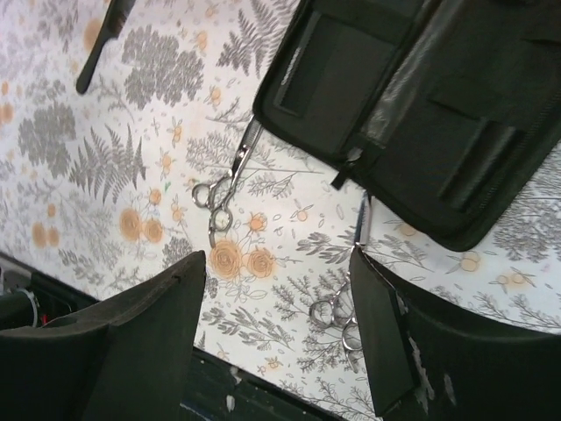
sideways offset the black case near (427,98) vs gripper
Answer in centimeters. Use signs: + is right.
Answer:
10.0
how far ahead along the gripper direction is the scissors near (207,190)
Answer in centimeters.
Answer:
16.3
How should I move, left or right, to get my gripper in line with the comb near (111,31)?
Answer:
left
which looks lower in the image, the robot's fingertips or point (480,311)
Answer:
Point (480,311).
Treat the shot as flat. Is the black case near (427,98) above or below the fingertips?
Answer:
Above.
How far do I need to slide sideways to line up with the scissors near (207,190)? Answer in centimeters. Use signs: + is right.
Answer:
-7.4
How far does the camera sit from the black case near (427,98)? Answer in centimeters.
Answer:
23.2
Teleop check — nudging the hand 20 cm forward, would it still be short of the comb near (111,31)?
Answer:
Yes.
